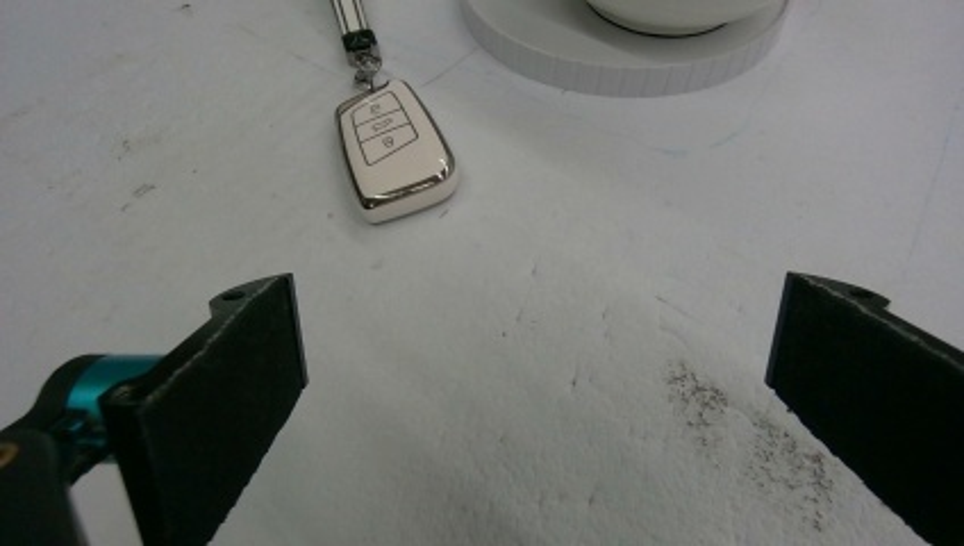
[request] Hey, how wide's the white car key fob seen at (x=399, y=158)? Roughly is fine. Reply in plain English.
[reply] For the white car key fob seen at (x=399, y=158), the width is 0.04 m.
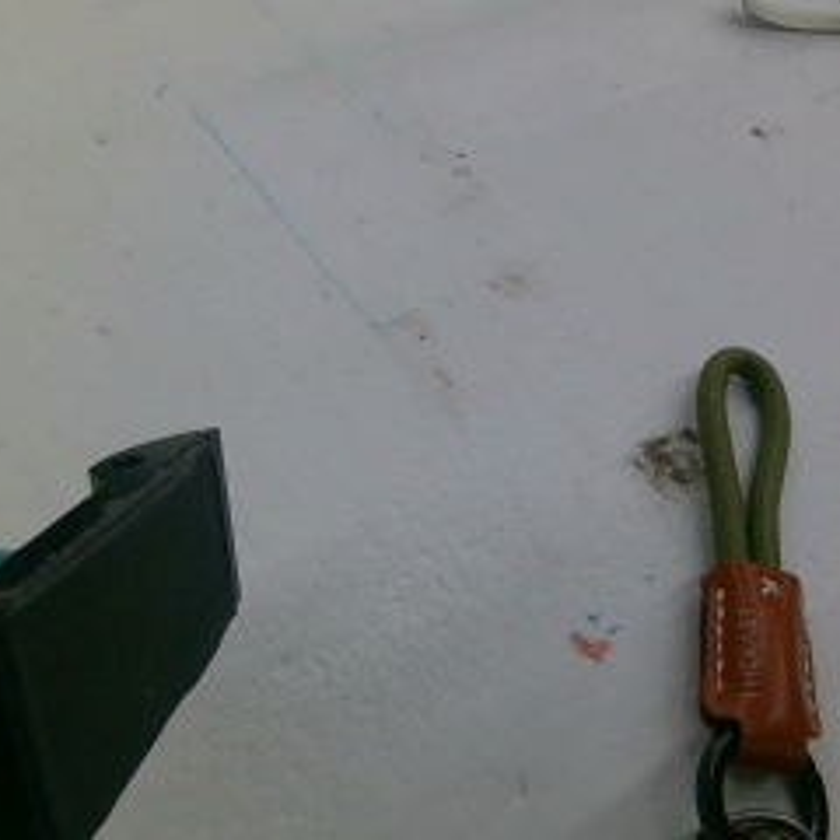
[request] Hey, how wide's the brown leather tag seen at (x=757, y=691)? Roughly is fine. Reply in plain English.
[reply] For the brown leather tag seen at (x=757, y=691), the width is 0.02 m.
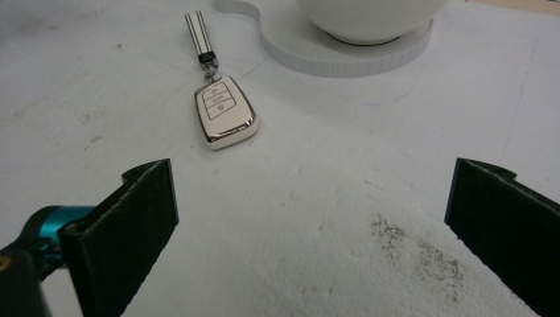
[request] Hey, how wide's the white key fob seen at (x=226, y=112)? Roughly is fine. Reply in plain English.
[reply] For the white key fob seen at (x=226, y=112), the width is 0.04 m.
